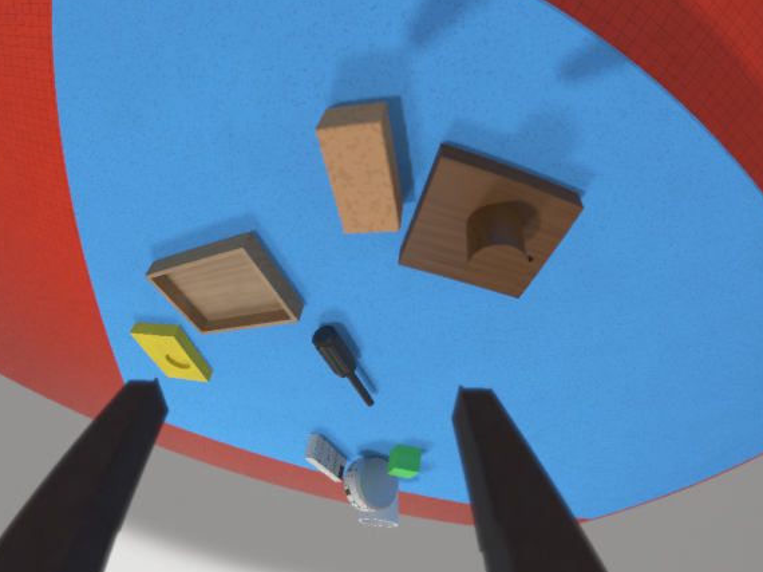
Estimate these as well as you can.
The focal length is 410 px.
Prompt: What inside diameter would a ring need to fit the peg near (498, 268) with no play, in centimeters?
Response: 3.3 centimetres.

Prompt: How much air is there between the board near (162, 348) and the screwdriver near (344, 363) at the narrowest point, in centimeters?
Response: 15.2 centimetres.

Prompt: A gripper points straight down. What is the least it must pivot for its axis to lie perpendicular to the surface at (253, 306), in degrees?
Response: 1°.

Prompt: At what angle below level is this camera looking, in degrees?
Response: 42°.

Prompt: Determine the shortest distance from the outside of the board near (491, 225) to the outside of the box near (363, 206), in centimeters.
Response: 0.8 centimetres.

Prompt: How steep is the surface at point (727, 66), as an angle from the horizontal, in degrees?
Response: 0°.

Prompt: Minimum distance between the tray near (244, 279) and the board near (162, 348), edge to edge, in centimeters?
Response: 4.3 centimetres.

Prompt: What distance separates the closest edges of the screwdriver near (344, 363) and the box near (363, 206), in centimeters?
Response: 12.4 centimetres.

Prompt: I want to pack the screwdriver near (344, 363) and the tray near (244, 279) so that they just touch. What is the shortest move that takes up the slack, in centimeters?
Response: 2.5 centimetres.

